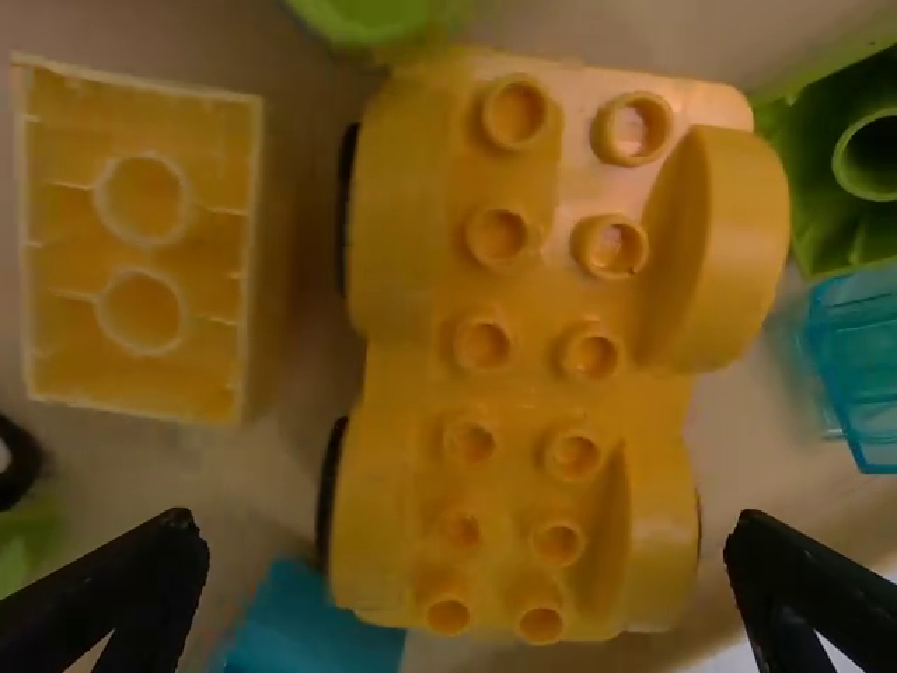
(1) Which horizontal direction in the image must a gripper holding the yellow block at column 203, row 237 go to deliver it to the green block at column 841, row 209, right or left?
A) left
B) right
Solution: B) right
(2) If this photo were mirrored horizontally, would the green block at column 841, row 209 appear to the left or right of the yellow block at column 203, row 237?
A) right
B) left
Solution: B) left
